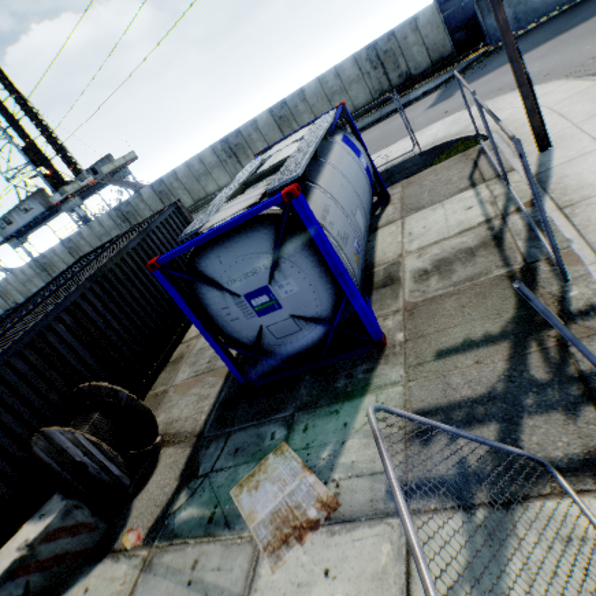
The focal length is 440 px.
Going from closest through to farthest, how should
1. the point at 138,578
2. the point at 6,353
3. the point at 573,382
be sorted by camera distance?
1. the point at 573,382
2. the point at 138,578
3. the point at 6,353

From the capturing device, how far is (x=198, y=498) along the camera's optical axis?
262 inches

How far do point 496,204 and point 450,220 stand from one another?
0.97 metres

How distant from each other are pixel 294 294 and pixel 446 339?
242 cm

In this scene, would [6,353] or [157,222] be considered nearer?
[6,353]

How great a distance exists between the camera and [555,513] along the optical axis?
13.1ft

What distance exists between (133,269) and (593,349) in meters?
10.4

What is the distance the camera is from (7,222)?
137 ft

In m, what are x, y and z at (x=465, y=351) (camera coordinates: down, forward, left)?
(0.75, 6.21, -2.34)

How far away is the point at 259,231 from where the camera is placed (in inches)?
266

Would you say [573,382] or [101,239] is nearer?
[573,382]

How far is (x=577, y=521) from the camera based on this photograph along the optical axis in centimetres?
387

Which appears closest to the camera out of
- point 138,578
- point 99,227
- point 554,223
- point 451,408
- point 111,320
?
point 451,408

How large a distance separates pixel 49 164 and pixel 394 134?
37.9 metres

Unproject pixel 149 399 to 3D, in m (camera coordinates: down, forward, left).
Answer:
(2.41, 10.38, 3.55)

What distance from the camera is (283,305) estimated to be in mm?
7209

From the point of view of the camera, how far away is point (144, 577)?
19.4 feet

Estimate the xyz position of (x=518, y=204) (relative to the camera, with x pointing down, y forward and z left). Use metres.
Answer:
(-1.78, 8.34, -4.16)

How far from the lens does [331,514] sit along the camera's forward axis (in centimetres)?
520

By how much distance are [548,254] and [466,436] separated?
13.6 ft

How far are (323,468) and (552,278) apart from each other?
14.1ft

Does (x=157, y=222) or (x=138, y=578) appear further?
(x=157, y=222)

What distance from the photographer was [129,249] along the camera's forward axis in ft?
38.9
